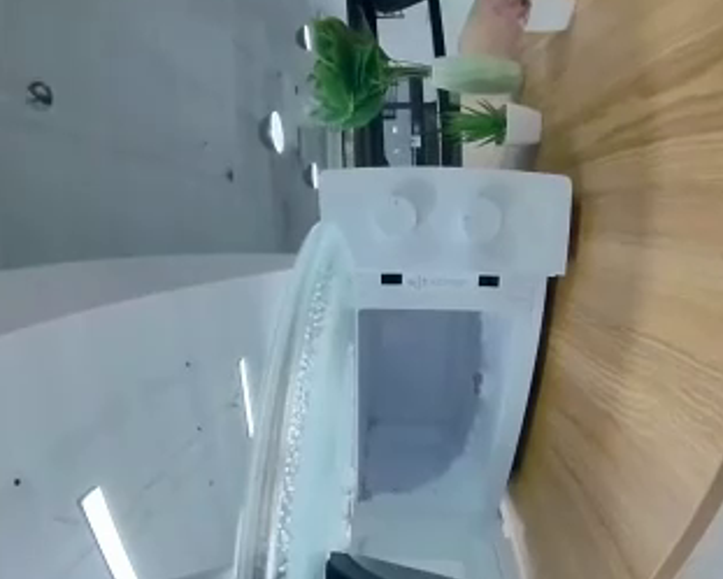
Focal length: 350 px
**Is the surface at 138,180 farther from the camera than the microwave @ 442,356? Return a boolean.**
True

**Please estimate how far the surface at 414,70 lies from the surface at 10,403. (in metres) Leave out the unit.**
2.961

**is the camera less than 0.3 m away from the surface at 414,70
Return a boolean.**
False

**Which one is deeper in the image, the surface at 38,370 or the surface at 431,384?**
surface at 38,370

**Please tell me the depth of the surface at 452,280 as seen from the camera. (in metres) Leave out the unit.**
0.377

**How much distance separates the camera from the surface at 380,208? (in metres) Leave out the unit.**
0.327

